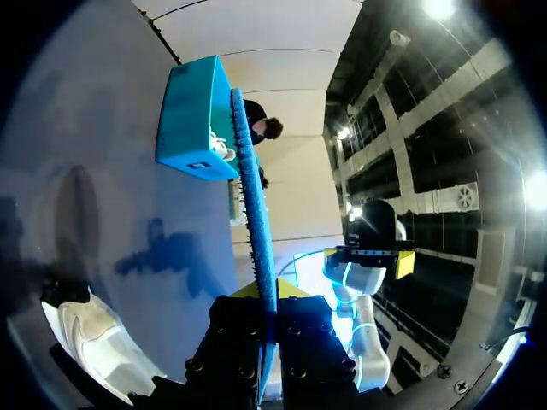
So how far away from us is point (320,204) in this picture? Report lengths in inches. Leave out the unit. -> 95.6
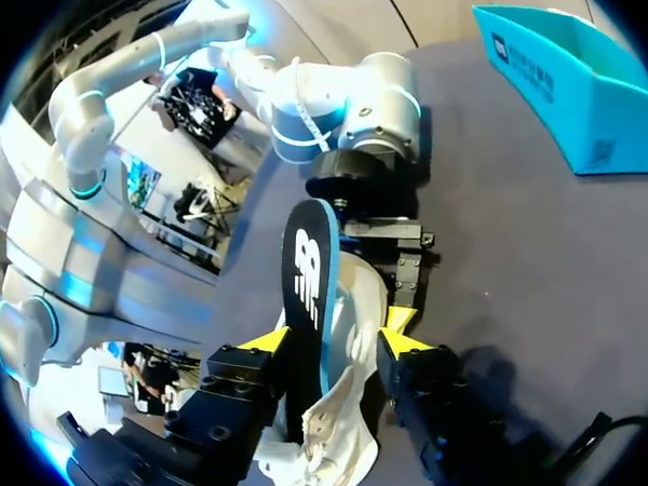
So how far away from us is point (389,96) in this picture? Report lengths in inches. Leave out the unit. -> 8.5
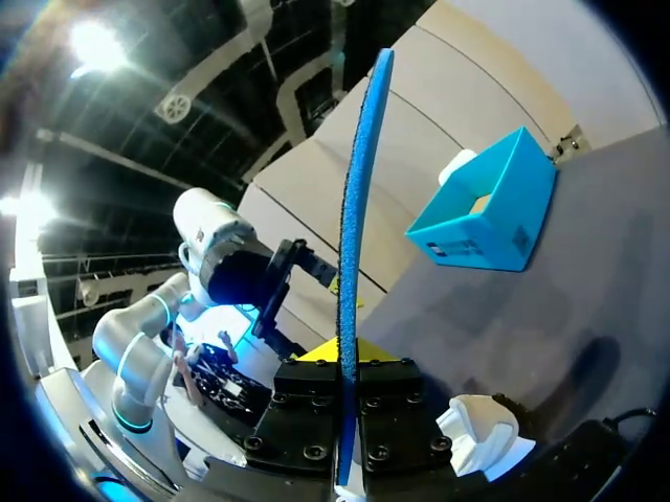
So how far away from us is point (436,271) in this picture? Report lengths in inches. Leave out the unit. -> 24.9
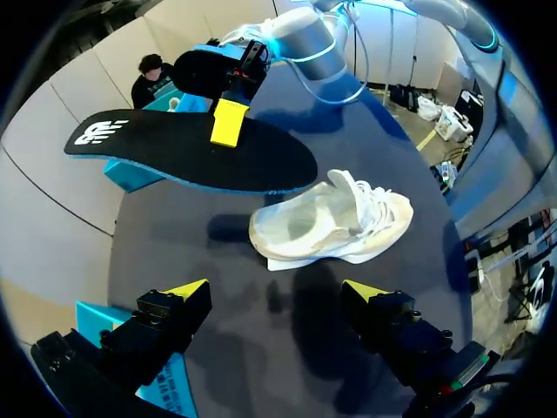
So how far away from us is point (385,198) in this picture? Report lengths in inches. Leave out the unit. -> 10.2
